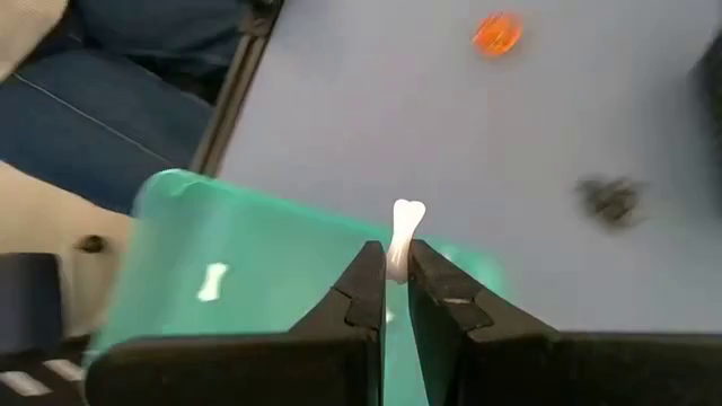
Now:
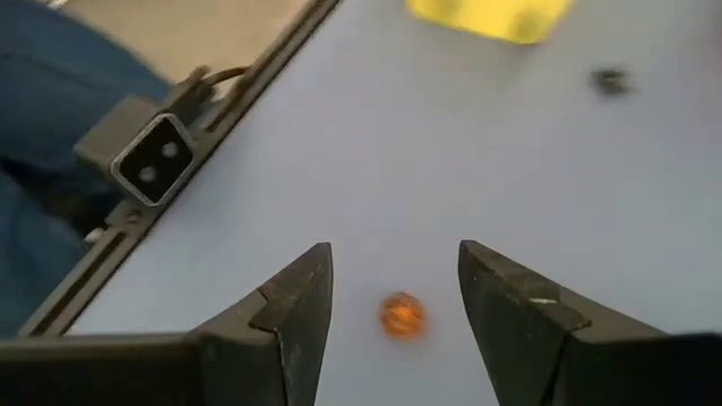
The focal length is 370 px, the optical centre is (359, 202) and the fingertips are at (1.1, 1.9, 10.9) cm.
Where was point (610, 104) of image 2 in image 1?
out of view
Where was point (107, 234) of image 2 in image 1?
[243, 39]
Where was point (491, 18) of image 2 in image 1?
out of view
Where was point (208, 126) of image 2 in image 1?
out of view
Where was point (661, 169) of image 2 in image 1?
out of view
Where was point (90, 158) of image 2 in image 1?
out of view
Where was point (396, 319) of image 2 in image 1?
[490, 44]
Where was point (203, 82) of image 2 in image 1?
out of view
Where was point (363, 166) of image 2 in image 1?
out of view
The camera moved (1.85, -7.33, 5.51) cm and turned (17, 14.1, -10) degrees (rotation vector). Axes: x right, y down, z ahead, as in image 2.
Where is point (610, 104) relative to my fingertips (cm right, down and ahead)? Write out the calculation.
Same point in image 1: out of view, so can't triangulate
Estimated depth ≈ 27.3 cm
Right of the camera ≈ 18.9 cm
Down from the camera ≈ -7.4 cm
From the fingertips = (right, down, depth) - fingertips = (18.9, -7.4, 27.3) - (1.1, 1.9, 10.9) = (17.8, -9.3, 16.4) cm
Between the fingers? no
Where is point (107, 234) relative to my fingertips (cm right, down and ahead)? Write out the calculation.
Same point in image 1: (243, 39)
Lens distortion: small
Without the rotation = (243, 39) rotated by (-17, -14.1, 10) degrees = (171, 123)
Parallax in y = 123 - 234 = -111 px
Pixels from centre = 123 - 202 = -79 px
Depth = (focal length * move down - pixels from centre * move ahead) / parallax = (370 * (-7.33) - (-79) * 5.51) / (-111) = (-2712.1 - (-435.29)) / (-111) = -2276.81 / (-111) = 20.5 cm
Right of the camera = (x - centre x) * depth / focal length = (107 - 359) * 20.5 / 370 = -14.0 cm
Down from the camera = (y - centre y) * depth / focal length = (234 - 202) * 20.5 / 370 = 1.8 cm
From the fingertips = (right, down, depth) - fingertips = (-14.0, 1.8, 20.5) - (1.1, 1.9, 10.9) = (-15.1, -0.1, 9.6) cm
Between the fingers? no
